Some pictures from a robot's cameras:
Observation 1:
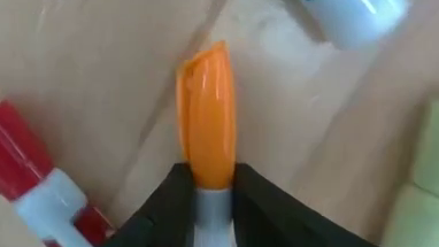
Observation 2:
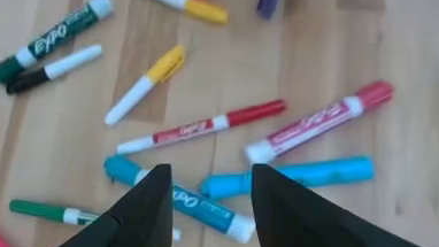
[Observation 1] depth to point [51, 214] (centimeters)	10
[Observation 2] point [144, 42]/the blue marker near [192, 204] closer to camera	blue marker near [192, 204]
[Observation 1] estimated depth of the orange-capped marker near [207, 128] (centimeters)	9
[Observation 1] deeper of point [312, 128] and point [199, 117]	point [312, 128]
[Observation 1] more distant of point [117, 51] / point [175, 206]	point [117, 51]
